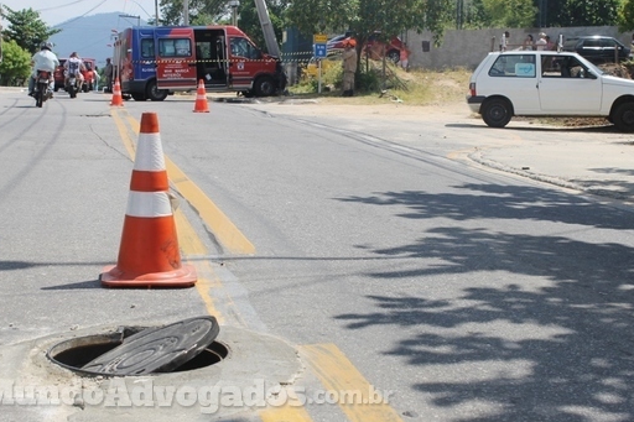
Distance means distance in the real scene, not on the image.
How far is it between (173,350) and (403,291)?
195cm

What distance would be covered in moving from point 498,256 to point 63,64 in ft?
128

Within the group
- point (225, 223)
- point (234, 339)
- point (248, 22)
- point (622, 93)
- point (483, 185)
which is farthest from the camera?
point (248, 22)

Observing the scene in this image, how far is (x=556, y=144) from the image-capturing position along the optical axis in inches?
683

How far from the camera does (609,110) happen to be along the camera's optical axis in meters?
20.8

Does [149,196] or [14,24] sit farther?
[14,24]

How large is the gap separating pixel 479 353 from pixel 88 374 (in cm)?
186

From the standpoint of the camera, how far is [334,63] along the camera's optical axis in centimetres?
3786

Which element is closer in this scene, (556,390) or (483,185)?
(556,390)

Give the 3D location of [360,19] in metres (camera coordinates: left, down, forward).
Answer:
(-1.52, -6.66, 33.12)

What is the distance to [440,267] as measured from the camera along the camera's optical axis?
21.5 ft

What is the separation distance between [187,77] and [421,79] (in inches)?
382

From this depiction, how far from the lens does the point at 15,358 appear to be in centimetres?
436

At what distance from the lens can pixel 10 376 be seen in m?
4.13

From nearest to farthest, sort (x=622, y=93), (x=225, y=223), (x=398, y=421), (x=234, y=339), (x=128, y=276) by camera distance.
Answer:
1. (x=398, y=421)
2. (x=234, y=339)
3. (x=128, y=276)
4. (x=225, y=223)
5. (x=622, y=93)

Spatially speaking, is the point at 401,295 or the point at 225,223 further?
the point at 225,223

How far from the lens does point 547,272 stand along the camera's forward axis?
650 centimetres

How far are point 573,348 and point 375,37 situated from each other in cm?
3026

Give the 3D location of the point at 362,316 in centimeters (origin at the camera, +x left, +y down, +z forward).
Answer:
(-25, 58, 529)

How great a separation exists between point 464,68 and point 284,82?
11334 mm

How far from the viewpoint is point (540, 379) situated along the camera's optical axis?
4.35 metres

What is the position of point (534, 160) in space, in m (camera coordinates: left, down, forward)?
(-3.25, -0.76, 14.24)

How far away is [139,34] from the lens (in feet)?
105
